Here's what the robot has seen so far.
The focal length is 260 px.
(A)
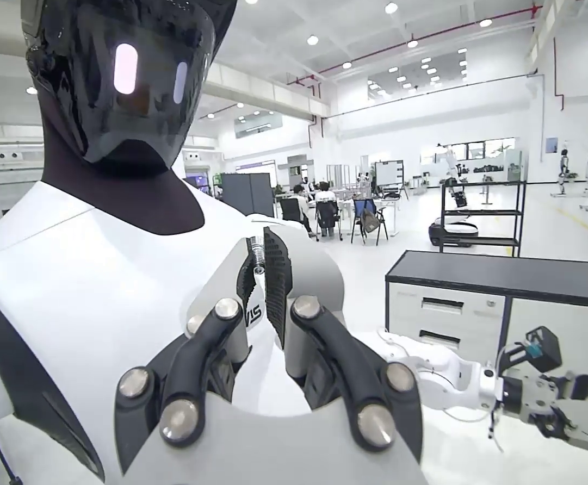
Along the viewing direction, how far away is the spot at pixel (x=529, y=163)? approximately 5.64 m
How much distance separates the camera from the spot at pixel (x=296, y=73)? approximately 6.60 m
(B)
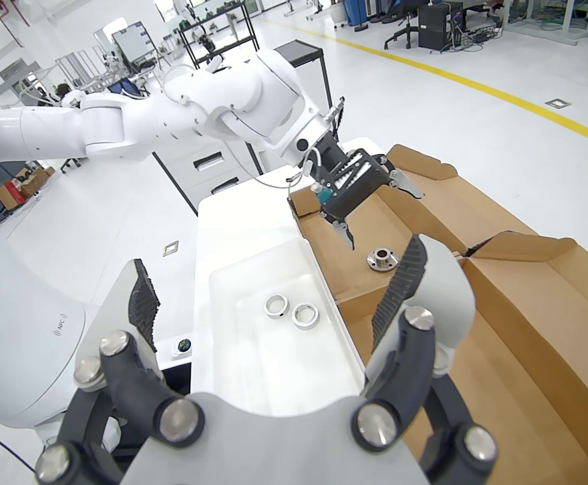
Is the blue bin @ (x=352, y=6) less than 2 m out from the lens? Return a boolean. false
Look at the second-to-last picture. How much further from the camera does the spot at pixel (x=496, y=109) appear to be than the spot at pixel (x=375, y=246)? approximately 0.99 m
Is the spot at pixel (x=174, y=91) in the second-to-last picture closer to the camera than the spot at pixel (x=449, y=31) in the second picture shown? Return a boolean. true
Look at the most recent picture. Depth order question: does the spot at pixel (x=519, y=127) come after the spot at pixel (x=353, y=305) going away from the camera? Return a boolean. true
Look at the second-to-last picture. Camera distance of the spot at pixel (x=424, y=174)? approximately 6.68 m
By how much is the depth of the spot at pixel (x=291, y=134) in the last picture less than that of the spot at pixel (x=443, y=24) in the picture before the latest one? 5.00 m
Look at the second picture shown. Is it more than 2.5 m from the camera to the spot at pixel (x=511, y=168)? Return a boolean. false
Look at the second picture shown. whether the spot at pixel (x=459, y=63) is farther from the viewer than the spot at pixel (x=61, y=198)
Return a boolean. false
